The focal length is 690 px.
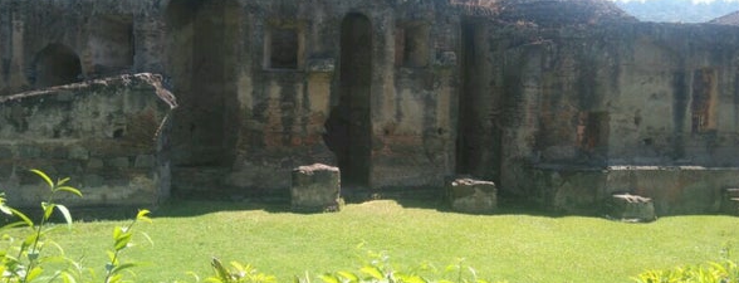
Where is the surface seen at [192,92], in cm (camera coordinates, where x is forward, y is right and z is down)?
(1897, -481, -134)

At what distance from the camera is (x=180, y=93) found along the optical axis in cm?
1854

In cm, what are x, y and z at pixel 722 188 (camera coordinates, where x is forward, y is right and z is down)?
(1625, 841, 111)

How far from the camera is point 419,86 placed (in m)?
17.5

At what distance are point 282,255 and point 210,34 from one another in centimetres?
1004

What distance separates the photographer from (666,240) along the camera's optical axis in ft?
41.1

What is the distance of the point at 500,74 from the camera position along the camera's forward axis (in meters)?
18.1

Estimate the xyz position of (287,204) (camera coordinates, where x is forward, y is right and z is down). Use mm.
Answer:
(15738, -1864, 1423)

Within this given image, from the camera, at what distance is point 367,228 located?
12.9 metres

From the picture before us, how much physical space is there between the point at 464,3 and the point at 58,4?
10.5 metres

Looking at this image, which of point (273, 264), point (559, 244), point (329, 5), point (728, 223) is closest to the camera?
point (273, 264)

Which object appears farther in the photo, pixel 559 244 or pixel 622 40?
pixel 622 40

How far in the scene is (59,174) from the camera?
1344cm

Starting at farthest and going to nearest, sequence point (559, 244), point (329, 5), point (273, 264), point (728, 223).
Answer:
1. point (329, 5)
2. point (728, 223)
3. point (559, 244)
4. point (273, 264)

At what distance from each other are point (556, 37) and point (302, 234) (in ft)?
29.5

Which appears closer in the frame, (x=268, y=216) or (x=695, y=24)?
(x=268, y=216)

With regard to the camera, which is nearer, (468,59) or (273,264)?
(273,264)

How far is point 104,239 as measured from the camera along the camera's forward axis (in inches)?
448

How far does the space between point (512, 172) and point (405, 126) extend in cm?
294

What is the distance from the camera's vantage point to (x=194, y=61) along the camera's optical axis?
19.0 metres

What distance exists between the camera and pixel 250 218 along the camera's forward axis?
13.7 m

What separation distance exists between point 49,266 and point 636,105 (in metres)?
14.5

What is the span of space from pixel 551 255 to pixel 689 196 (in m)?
6.83
